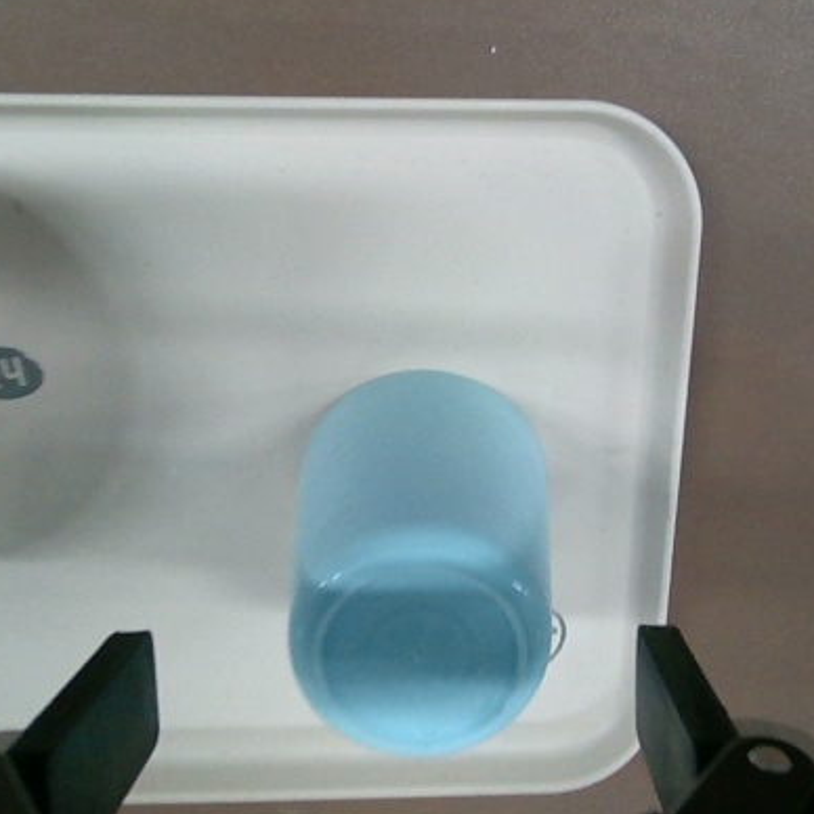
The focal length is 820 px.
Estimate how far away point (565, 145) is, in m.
0.223
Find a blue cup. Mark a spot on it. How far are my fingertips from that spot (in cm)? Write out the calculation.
Where the fingertips would meet: pixel (400, 643), depth ≈ 16.4 cm
Blue cup: pixel (420, 561), depth ≈ 16.2 cm
Forward = object depth - fingertip depth = 16.2 - 16.4 = -0.2 cm
Right of the fingertips ≈ 0.4 cm
Down from the fingertips ≈ -1.8 cm
Distance = √(forward² + right² + down²) = √((-0.2)² + 0.4² + (-1.8)²) = 1.9 cm
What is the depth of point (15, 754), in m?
0.114
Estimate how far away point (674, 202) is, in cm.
22.7
